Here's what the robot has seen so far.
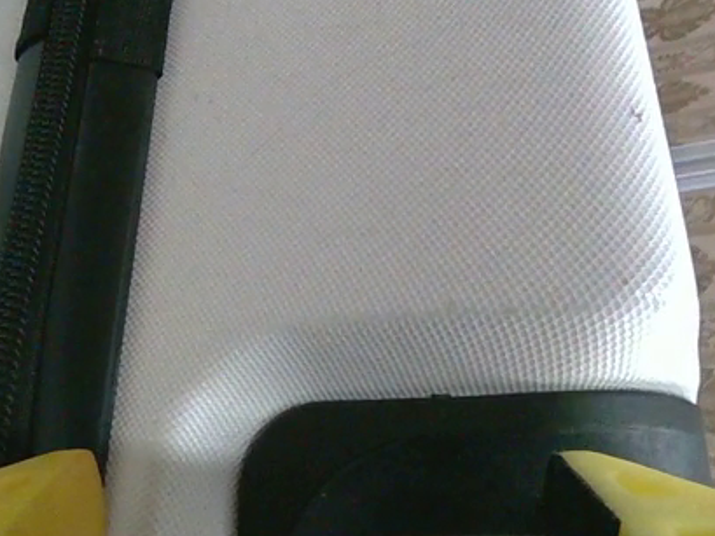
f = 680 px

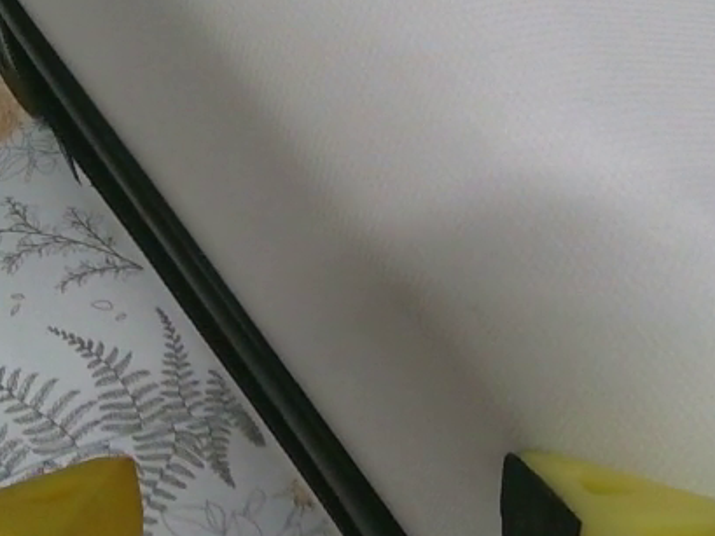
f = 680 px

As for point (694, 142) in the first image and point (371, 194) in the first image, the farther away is point (694, 142) in the first image.
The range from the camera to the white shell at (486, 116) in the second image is 8.3 centimetres.
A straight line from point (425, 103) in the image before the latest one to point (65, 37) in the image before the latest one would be 7.6 centimetres long.
